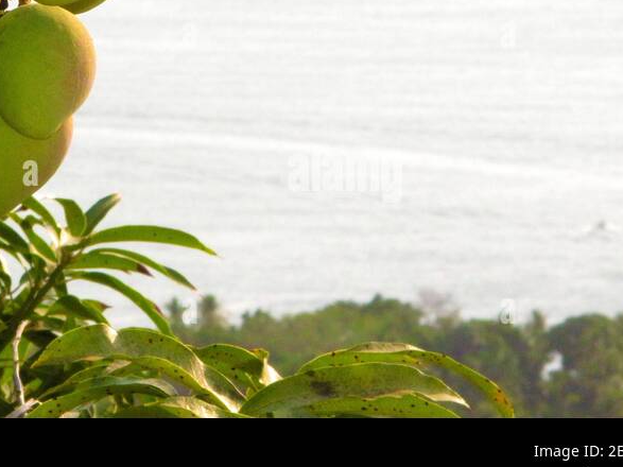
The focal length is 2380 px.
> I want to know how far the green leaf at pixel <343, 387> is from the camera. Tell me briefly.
The range from the camera to the green leaf at pixel <343, 387> is 1.67 m.
